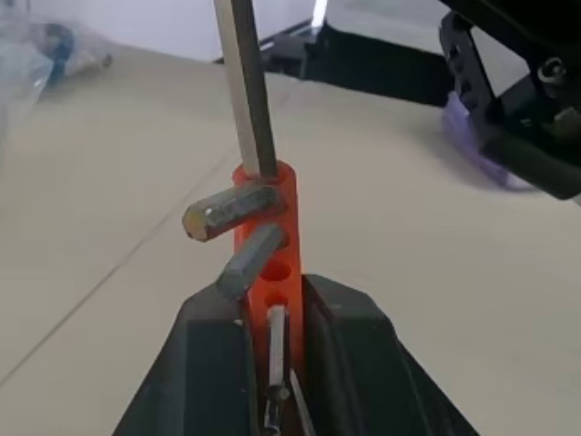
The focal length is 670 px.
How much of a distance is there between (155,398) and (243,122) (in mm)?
41

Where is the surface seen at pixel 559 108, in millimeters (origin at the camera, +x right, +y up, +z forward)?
(43, 17, 113)

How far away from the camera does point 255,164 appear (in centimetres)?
9.4

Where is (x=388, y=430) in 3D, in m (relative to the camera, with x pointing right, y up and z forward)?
(0.009, -0.020, 0.065)

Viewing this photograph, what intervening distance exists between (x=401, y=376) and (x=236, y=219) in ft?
0.096

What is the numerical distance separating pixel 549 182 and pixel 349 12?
728 mm

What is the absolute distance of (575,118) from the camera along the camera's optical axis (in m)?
0.116

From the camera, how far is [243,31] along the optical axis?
0.082m

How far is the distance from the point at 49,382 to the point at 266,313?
0.836ft

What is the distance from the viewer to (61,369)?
31.5cm

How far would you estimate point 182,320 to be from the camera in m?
0.076

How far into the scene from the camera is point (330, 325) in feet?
0.257

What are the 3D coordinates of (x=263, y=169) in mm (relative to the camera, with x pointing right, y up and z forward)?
(-4, 7, 94)

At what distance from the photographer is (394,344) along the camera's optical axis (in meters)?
0.075

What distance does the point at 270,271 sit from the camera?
92 mm

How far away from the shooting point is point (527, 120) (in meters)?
0.118

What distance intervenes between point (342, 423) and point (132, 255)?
1.169 feet

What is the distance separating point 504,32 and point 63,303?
31.0 centimetres
